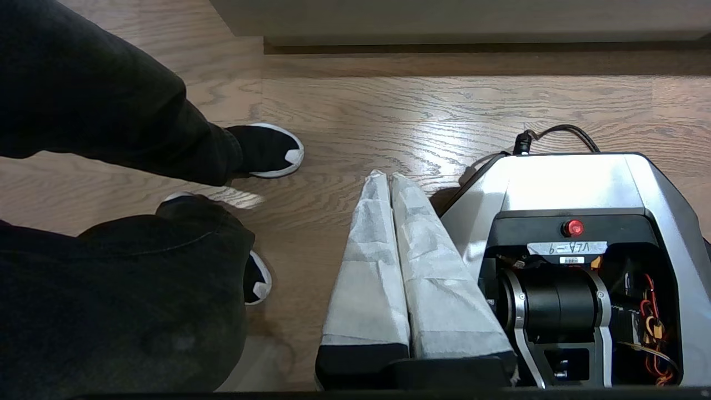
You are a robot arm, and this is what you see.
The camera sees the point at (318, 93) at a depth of 857 mm.
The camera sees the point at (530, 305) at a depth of 621 mm.
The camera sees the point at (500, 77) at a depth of 844 mm.
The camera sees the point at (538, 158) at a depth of 588 mm.
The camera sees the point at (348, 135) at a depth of 853 mm.
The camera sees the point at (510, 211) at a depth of 590 mm.
